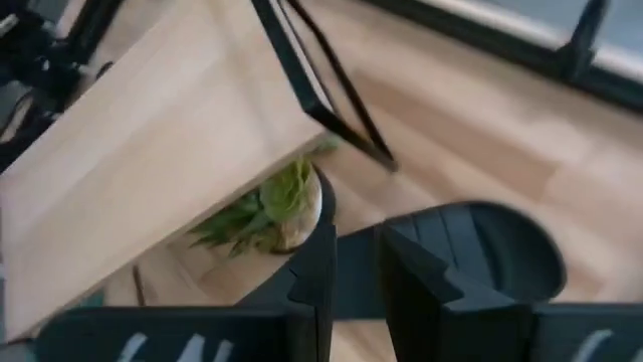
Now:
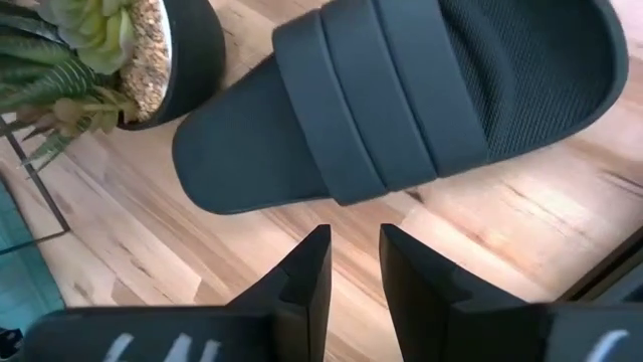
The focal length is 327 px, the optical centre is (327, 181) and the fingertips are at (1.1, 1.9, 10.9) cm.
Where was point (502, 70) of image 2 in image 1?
[507, 260]
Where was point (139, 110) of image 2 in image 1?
[284, 245]
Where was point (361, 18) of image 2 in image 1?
[434, 221]
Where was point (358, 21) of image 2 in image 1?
[433, 223]
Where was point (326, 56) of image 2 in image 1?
[415, 236]
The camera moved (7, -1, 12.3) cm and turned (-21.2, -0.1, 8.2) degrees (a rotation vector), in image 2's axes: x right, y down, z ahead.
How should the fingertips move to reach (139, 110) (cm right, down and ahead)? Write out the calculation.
Match in image 1: (284, 245)
Lens distortion: small
With the camera's turn undone = (284, 245) rotated by (21.2, 0.1, -8.2) degrees = (286, 128)
Shift in x = 286 − 139 = 147 px
Pixels from centre = 286 − 327 = -41 px
Depth = (focal length × move right − pixels from centre × move ahead) / shift = (327 × 7 − (-41) × 12.3) / 147 = (2289 − (-504.3)) / 147 = 2793.3 / 147 = 19.0 cm
Right of the camera ≈ -11.1 cm
Down from the camera ≈ -4.2 cm
Offset = (right, down, depth) − fingertips = (-11.1, -4.2, 19.0) − (1.1, 1.9, 10.9) = (-12.2, -6.1, 8.1) cm
Between the fingers? no
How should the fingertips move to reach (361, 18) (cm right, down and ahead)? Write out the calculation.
Match in image 1: (434, 221)
Lens distortion: small
With the camera's turn undone = (434, 221) rotated by (21.2, 0.1, -8.2) degrees = (434, 82)
Shift in x = 434 − 361 = 73 px
Pixels from centre = 434 − 327 = 107 px
Depth = (focal length × move right − pixels from centre × move ahead) / shift = (327 × 7 − 107 × 12.3) / 73 = (2289 − 1316.1) / 73 = 972.9 / 73 = 13.3 cm
Right of the camera = (x − centre x) × depth / focal length = (361 − 327) × 13.3 / 327 = 1.4 cm
Down from the camera = (y − centre y) × depth / focal length = (18 − 181) × 13.3 / 327 = -6.6 cm
Offset = (right, down, depth) − fingertips = (1.4, -6.6, 13.3) − (1.1, 1.9, 10.9) = (0.3, -8.5, 2.4) cm
Between the fingers? no
